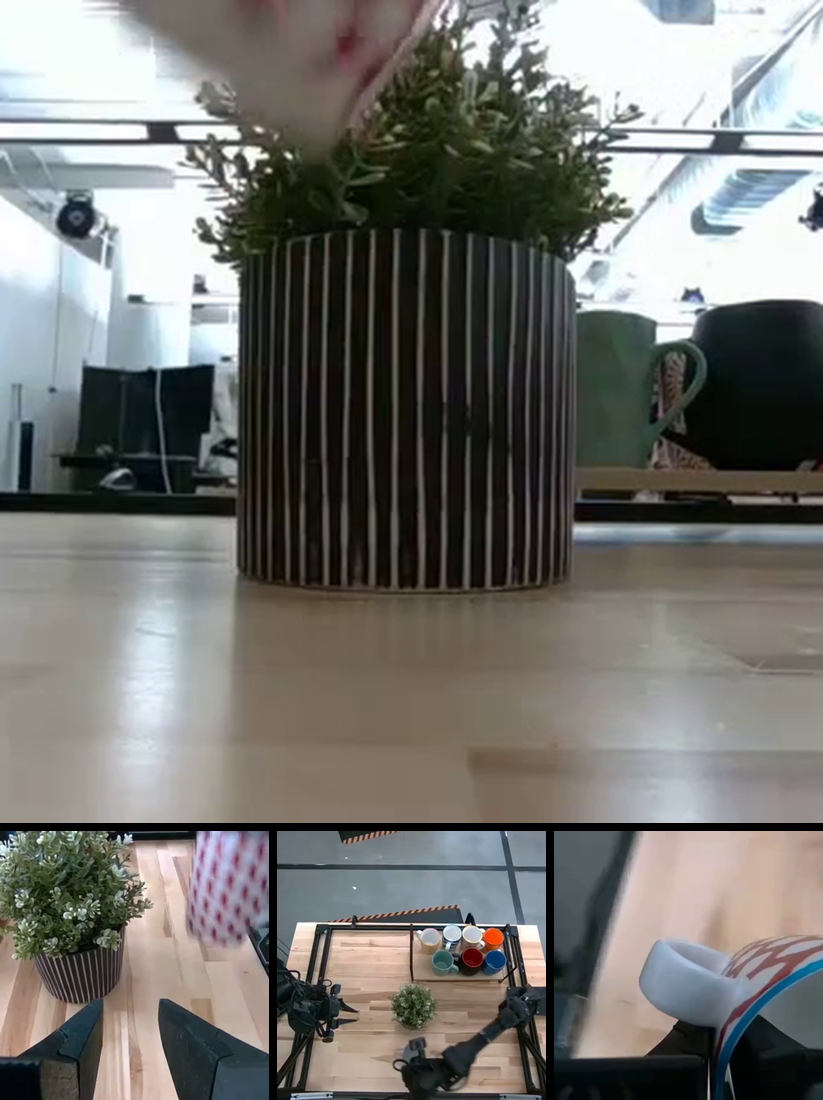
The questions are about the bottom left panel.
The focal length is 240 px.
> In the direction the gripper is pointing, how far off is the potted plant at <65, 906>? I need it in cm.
Roughly 12.5 centimetres
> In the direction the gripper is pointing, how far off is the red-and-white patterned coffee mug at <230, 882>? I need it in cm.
Roughly 13.9 centimetres
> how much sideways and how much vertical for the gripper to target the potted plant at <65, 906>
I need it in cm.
Left 5.3 centimetres, up 3.3 centimetres
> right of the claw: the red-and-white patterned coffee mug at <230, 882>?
Yes
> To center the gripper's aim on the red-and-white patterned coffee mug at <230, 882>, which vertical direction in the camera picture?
Up
